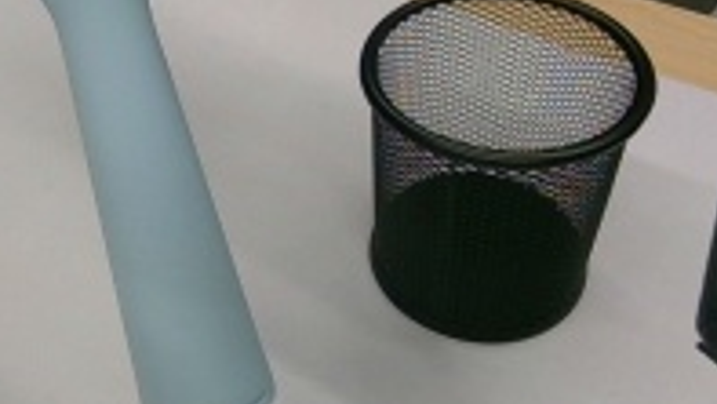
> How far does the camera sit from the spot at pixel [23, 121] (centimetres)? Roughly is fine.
38 cm
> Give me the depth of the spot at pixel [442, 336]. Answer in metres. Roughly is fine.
0.30 m
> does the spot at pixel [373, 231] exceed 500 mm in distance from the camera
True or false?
false
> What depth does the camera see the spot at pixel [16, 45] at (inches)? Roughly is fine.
17 in
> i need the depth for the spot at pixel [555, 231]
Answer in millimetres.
263 mm
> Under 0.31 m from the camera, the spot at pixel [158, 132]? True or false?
true
